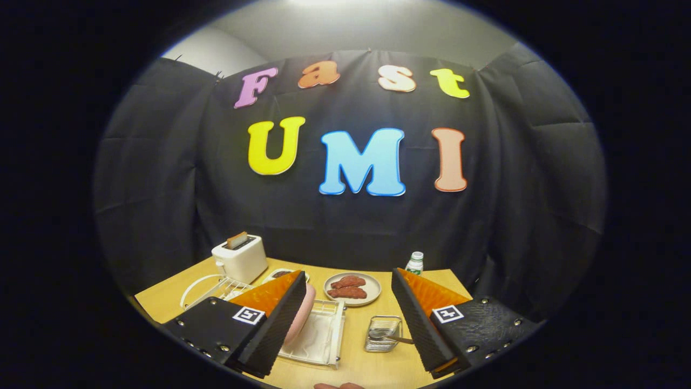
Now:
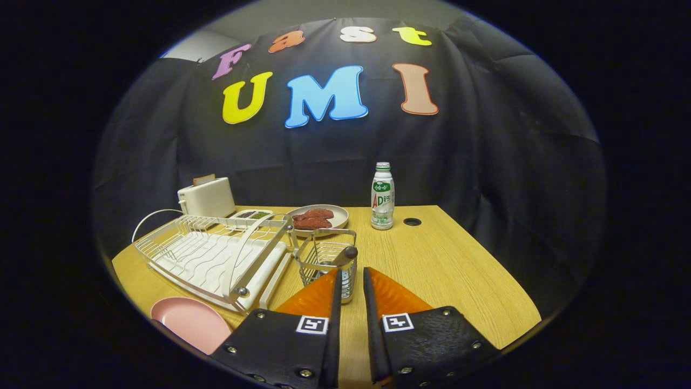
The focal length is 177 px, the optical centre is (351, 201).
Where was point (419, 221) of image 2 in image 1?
hidden
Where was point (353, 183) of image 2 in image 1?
[383, 254]
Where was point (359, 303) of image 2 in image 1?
[398, 359]
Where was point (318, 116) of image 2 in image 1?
[355, 188]
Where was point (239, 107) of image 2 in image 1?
[268, 155]
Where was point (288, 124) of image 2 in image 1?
[323, 189]
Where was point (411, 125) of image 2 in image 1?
[441, 201]
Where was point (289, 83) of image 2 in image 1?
[324, 138]
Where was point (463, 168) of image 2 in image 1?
[477, 236]
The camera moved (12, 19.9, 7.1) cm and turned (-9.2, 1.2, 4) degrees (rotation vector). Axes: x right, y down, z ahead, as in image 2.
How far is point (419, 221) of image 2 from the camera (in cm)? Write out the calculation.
In image 1: hidden, so can't triangulate
Estimated depth: about 53.5 cm
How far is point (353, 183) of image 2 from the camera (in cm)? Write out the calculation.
In image 1: (383, 254)
Lens distortion: too large to triangulate
Estimated depth: about 68.0 cm
